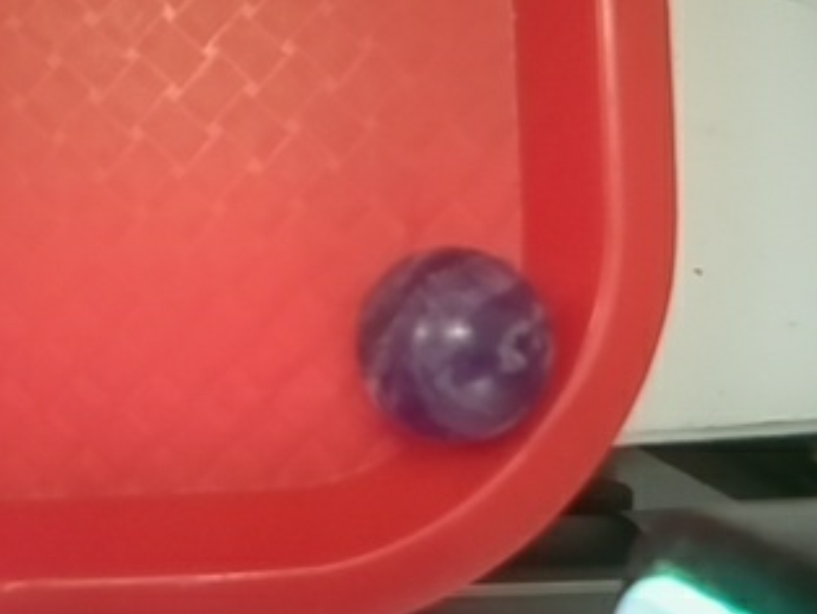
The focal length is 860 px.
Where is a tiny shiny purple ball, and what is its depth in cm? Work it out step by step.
Pixel: (451, 334)
Opposite edges: (360, 344), (552, 344)
Span in pixels = 552 - 360 = 192 px
Physical span ≈ 2.5 cm
Depth = focal length · physical span / span in pixels = 860 · 2.5 / 192 = 11.2 cm
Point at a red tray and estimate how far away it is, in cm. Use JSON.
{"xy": [6, 68], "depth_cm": 12.8}
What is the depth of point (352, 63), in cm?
13.0
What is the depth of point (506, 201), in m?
0.132
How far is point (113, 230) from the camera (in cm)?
13.0
